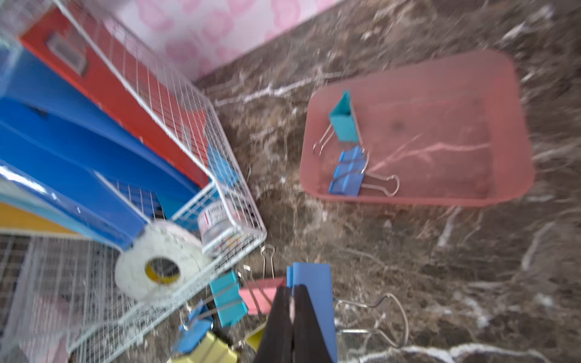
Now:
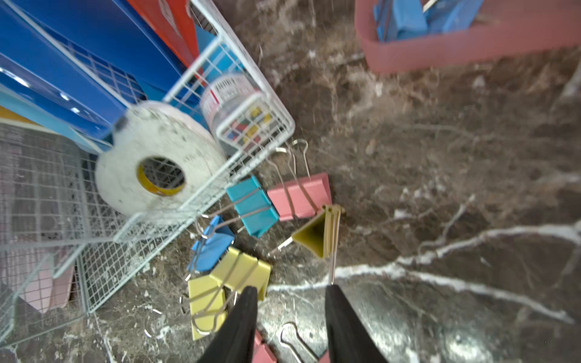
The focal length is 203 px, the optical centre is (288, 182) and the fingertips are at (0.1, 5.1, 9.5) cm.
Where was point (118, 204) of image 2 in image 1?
[127, 290]
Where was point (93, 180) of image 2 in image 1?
[112, 266]
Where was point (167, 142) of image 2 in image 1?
[169, 248]
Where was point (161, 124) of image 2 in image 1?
[167, 237]
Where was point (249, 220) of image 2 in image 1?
[223, 312]
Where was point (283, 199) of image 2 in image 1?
[249, 298]
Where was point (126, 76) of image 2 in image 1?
[150, 194]
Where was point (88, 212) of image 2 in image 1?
[104, 289]
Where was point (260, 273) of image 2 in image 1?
[227, 362]
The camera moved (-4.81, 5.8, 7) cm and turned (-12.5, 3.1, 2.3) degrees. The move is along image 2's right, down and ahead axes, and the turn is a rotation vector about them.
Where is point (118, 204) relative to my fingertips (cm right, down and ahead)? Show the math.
Same point in image 1: (127, 290)
Lens distortion: small, but non-square pixels can throw off triangulation
Depth ≈ 19.7 cm
Right of the camera = (x - centre x) * depth / focal length = (118 - 288) * 19.7 / 203 = -16.5 cm
Down from the camera = (y - centre y) * depth / focal length = (204 - 182) * 19.7 / 203 = 2.1 cm
From the fingertips = (right, down, depth) - fingertips = (-16.5, 2.1, 19.7) - (0.1, 5.1, 9.5) = (-16.6, -3.0, 10.2) cm
Is that point where the fingertips would close? no
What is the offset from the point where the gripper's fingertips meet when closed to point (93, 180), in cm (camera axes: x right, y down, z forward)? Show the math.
Same point in image 1: (112, 266)
Lens distortion: small, but non-square pixels can throw off triangulation
Depth ≈ 19.5 cm
Right of the camera = (x - centre x) * depth / focal length = (93 - 288) * 19.5 / 203 = -18.7 cm
Down from the camera = (y - centre y) * depth / focal length = (180 - 182) * 19.5 / 203 = -0.2 cm
From the fingertips = (right, down, depth) - fingertips = (-18.7, -0.2, 19.5) - (0.1, 5.1, 9.5) = (-18.8, -5.3, 10.0) cm
Is that point where the fingertips would close? no
